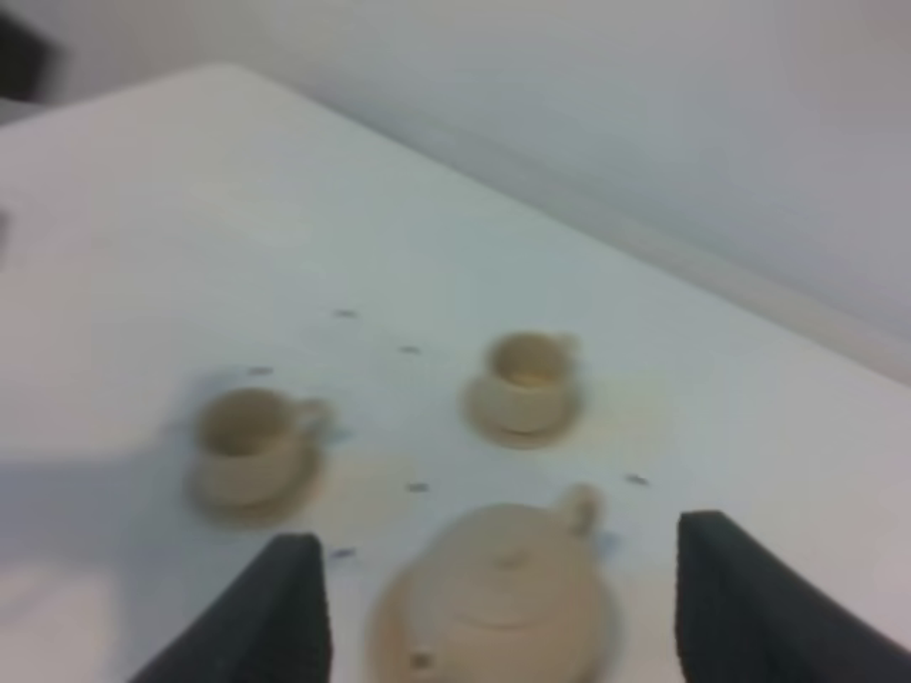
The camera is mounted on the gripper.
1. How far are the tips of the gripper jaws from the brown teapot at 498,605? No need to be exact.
0.24 metres
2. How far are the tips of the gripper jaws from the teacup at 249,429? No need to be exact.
0.37 metres
